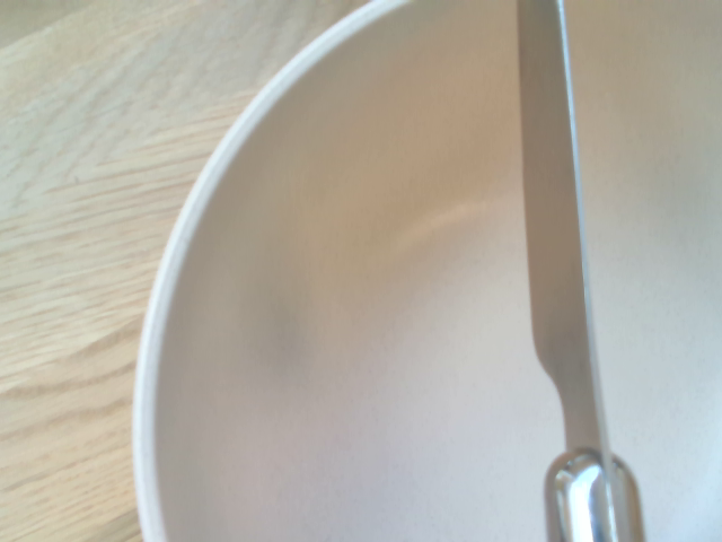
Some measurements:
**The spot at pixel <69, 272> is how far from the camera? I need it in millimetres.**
Roughly 199 millimeters

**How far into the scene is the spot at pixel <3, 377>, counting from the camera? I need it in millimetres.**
Roughly 192 millimeters

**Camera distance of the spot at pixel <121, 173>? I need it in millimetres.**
Roughly 206 millimeters

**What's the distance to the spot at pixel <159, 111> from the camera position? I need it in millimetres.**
Roughly 211 millimeters

